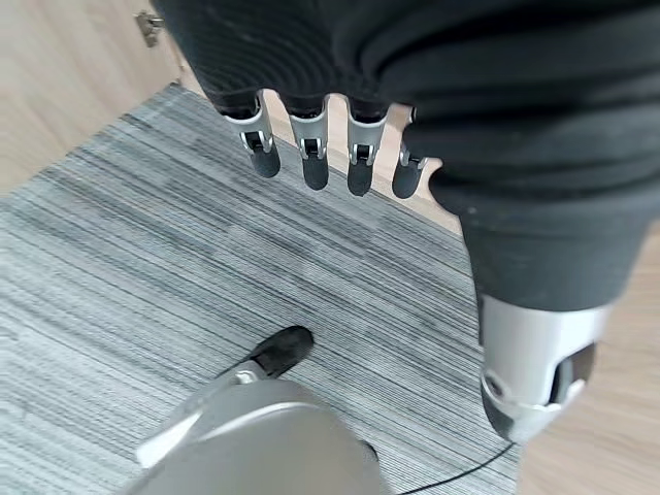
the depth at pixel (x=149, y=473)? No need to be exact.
Maybe 16cm.
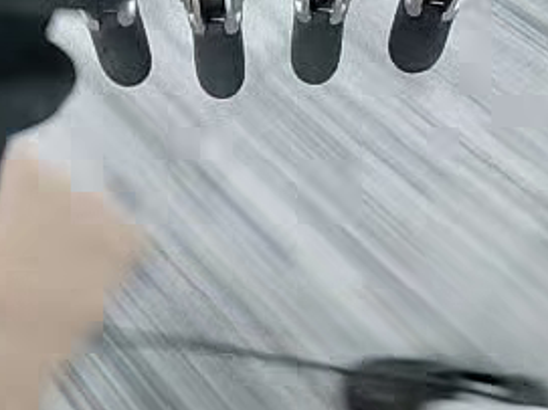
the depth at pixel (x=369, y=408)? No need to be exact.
Maybe 62cm.
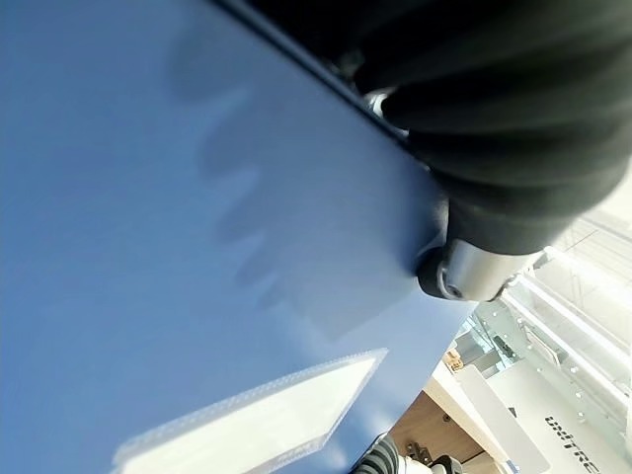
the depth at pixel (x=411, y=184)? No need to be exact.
Maybe 8cm.
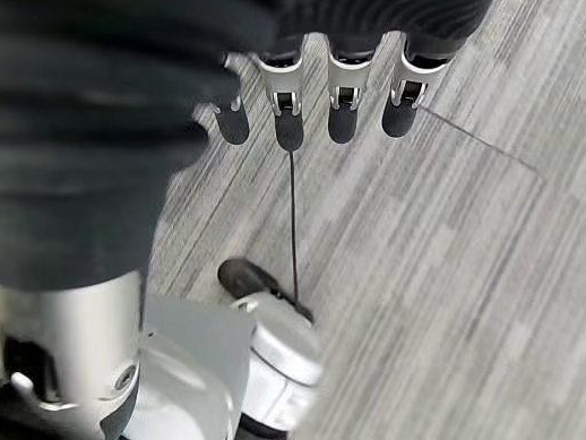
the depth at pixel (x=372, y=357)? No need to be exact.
Maybe 63cm.
